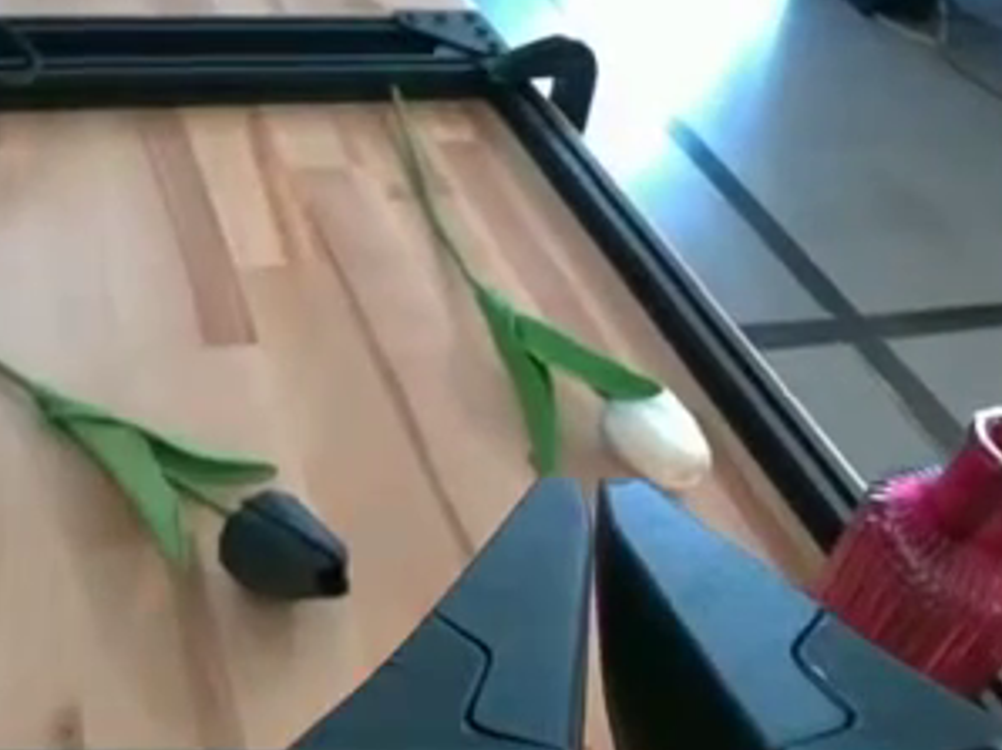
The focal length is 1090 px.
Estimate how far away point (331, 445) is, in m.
0.421
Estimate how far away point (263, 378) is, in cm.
44.4
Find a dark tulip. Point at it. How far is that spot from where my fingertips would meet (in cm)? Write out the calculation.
Where the fingertips would meet: pixel (614, 529), depth ≈ 10.9 cm
Dark tulip: pixel (280, 553), depth ≈ 34.3 cm
Forward = object depth − fingertip depth = 34.3 − 10.9 = 23.4 cm
Right of the fingertips ≈ -8.2 cm
Down from the fingertips ≈ 4.7 cm
Distance = √(forward² + right² + down²) = √(23.4² + (-8.2)² + 4.7²) = 25.2 cm
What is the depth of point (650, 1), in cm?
307.7
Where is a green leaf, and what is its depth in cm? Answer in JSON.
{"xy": [549, 341], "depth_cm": 45.6}
